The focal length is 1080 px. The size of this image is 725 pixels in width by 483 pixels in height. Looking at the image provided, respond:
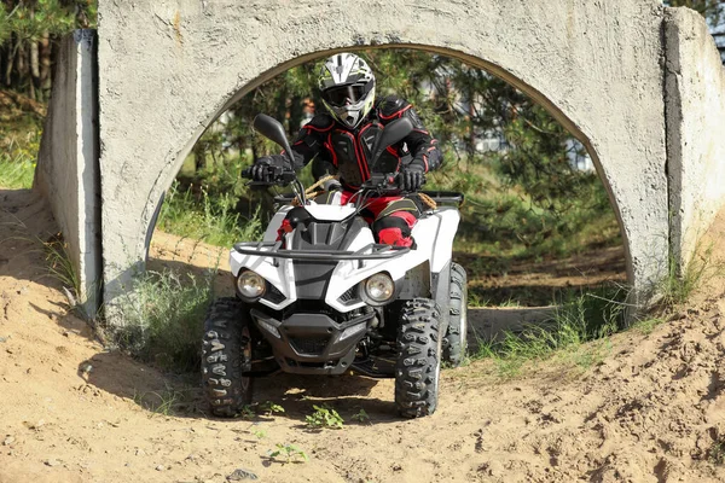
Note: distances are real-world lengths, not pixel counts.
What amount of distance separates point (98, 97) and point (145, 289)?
46.2 inches

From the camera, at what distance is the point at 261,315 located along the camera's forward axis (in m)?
5.15

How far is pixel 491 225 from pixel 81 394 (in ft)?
20.0

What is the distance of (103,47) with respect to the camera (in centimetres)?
632

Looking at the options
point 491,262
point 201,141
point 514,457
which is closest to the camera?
point 514,457

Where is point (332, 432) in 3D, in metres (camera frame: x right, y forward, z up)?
(-0.14, 5.28, -0.94)

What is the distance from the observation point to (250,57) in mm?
6250

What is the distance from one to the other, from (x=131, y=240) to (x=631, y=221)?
115 inches

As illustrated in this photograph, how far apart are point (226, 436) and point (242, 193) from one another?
4694 millimetres

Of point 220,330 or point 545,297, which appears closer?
point 220,330

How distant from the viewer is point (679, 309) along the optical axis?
6055mm

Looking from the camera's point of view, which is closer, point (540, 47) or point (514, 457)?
point (514, 457)

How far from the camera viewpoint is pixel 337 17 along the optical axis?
6176 mm

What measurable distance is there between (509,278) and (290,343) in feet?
23.5

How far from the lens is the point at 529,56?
613 centimetres

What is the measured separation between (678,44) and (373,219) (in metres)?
1.98

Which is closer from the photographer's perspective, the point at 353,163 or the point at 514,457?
the point at 514,457

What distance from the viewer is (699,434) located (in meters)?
4.84

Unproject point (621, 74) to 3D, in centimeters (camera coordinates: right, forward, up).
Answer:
(147, 613, 95)

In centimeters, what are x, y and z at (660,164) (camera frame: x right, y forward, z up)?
(170, 616, 44)

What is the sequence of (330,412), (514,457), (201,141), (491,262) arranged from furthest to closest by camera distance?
(491,262) > (201,141) > (330,412) > (514,457)

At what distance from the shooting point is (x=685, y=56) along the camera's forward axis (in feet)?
20.0

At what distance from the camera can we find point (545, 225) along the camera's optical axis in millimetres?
11391
